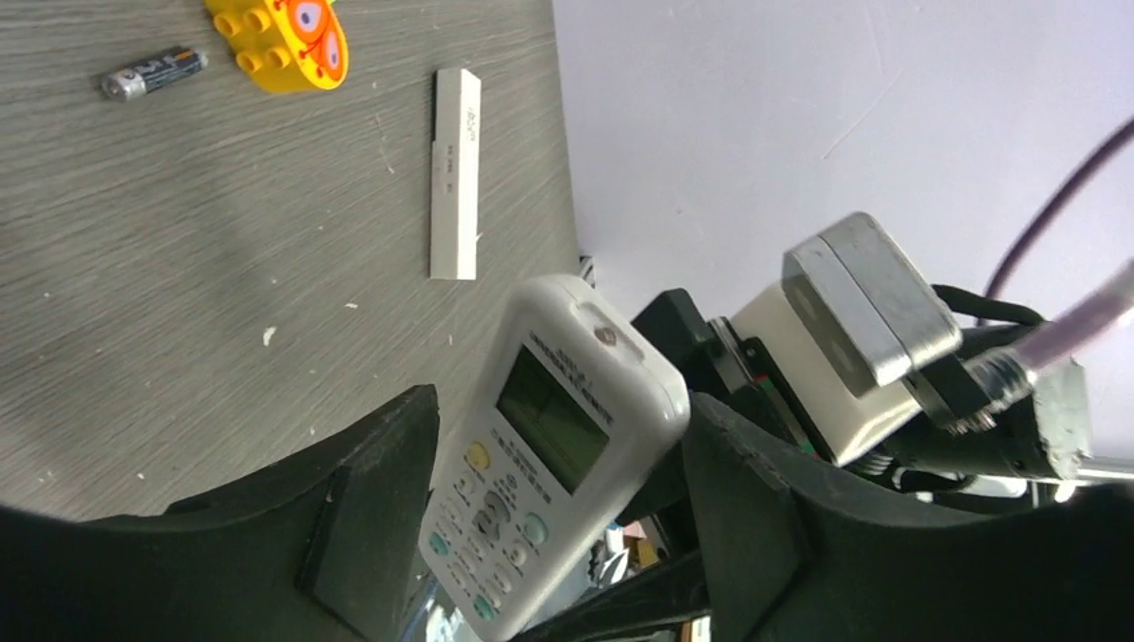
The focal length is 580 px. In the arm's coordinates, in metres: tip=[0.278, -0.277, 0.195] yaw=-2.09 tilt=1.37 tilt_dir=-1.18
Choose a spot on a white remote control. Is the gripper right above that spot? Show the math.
White remote control: at (564, 435)
Going straight down, the gripper lands at: (78, 374)
Gap right in the picture ≈ -0.018 m (as if seen from straight overhead; perspective puts the point's pixel right of the landing spot)
Gap up in the picture ≈ -0.008 m
Picture right, in the arm's axes = (cos(yaw), sin(yaw)) = (cos(-2.09), sin(-2.09)) = (-0.496, -0.868)
Picture up, in the arm's axes = (-sin(yaw), cos(yaw)) = (0.868, -0.496)
Move = gap right · picture right + gap up · picture up = -0.018 · (-0.496, -0.868) + (-0.008) · (0.868, -0.496) = (0.002, 0.020) m
New position = tip + move = (0.278, -0.277) + (0.002, 0.020) = (0.280, -0.257) m
Length of the move = √(0.002² + 0.020²) = 0.02010 m
Lined up (within 0.02 m)? 0.02010 ≥ 0.02, so no
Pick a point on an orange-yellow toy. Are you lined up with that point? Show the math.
Orange-yellow toy: at (285, 36)
Going straight down, the gripper lands at: (78, 374)
Gap right in the picture ≈ 0.055 m
Gap up in the picture ≈ 0.143 m
Picture right, in the arm's axes = (cos(yaw), sin(yaw)) = (cos(-2.09), sin(-2.09)) = (-0.496, -0.868)
Picture up, in the arm's axes = (-sin(yaw), cos(yaw)) = (0.868, -0.496)
Move = gap right · picture right + gap up · picture up = 0.055 · (-0.496, -0.868) + 0.143 · (0.868, -0.496) = (0.097, -0.119) m
New position = tip + move = (0.278, -0.277) + (0.097, -0.119) = (0.375, -0.396) m
Length of the move = √(0.097² + (-0.119)²) = 0.154 m
Lined up (within 0.02 m)? 0.154 ≥ 0.02, so no
